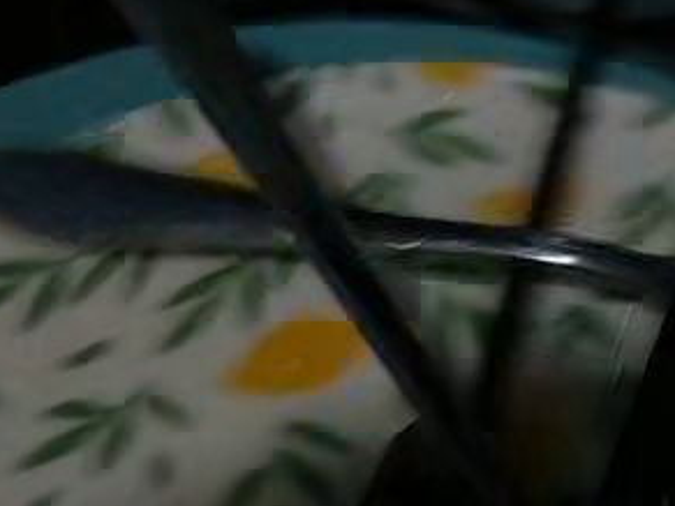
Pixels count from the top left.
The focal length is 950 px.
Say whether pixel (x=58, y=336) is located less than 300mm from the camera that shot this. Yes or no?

Yes

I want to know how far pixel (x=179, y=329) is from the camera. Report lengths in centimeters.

13.4cm

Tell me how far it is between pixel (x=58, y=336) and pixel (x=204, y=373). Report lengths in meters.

0.025m

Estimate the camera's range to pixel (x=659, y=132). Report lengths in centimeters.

15.7cm

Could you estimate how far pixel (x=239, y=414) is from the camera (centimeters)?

13.1cm

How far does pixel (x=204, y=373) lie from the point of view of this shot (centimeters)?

13.3cm

